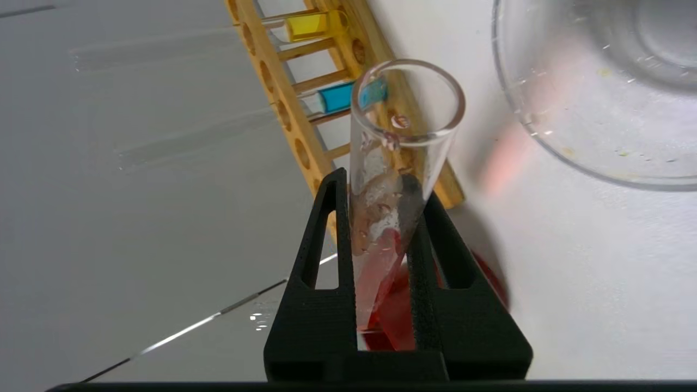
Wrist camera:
distance camera to the spot at pixel (281, 214):
43 centimetres
the container at (599, 97) camera distance:
13 centimetres
farther one between the spot at pixel (333, 113) and the spot at pixel (77, 47):
The spot at pixel (77, 47)
spatial distance the spot at pixel (497, 137) to the container at (599, 97):
6 centimetres
sensor-to-spot at pixel (133, 188) distance:
40 centimetres
front-most of the spot at pixel (572, 98), the spot at pixel (45, 317):
The spot at pixel (572, 98)
the spot at pixel (497, 137) depth estimate:
19 centimetres
